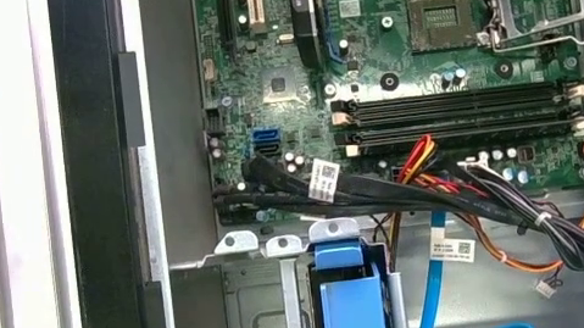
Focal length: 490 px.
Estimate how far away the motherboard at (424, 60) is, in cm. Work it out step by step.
Actual size ≈ 24.3 cm
Endpoints: (199, 60), (578, 60)
Size in the image = 578 - 199 = 379 px
Distance from the camera = focal length · actual size / size in the image = 490 · 24.3 / 379 = 31.4 cm
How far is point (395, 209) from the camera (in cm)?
24.7
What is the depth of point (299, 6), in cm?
24.3
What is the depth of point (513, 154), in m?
0.300
